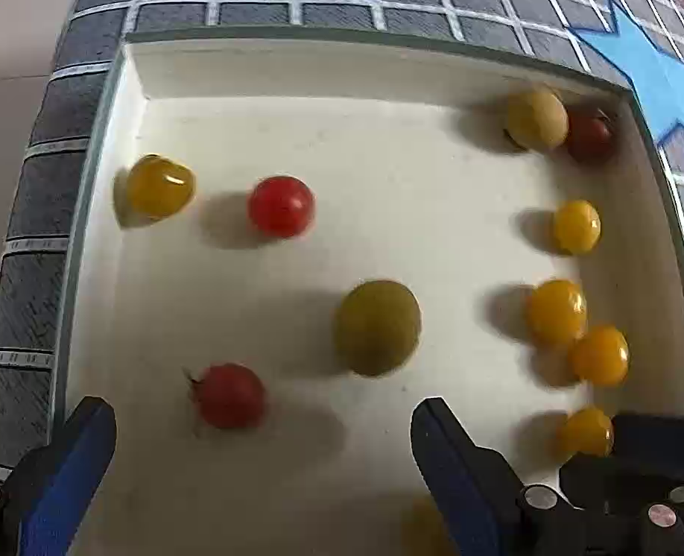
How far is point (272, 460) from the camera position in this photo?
13.0 cm

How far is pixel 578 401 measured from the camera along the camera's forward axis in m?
0.150

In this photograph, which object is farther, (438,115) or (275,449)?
(438,115)

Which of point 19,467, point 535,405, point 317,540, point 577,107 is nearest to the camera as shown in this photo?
point 19,467

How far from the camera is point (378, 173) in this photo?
16.4 centimetres

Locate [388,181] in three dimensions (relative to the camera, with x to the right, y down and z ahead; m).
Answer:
(0.017, -0.034, 0.163)

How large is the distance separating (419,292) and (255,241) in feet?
0.187

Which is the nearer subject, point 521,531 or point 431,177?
point 521,531

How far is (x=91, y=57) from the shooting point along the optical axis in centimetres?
16.6

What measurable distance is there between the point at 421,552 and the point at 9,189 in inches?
35.04

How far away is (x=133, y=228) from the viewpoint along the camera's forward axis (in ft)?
0.473

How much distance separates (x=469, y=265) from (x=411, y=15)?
12.8 cm

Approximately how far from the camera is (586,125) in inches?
6.72

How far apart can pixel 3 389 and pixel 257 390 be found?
9.3 centimetres

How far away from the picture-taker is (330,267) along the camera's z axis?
0.493 feet

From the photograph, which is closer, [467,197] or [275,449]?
[275,449]

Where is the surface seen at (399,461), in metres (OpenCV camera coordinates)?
(0.019, 0.057, 0.135)

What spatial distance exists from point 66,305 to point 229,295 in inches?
2.04

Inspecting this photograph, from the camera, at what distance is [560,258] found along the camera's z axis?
165mm

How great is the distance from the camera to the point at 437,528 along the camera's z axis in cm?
11.1

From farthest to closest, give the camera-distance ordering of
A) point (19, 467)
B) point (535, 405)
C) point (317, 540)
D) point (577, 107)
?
1. point (577, 107)
2. point (535, 405)
3. point (317, 540)
4. point (19, 467)

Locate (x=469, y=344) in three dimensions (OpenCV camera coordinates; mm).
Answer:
(43, 22, 150)

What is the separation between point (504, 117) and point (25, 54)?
1076 mm
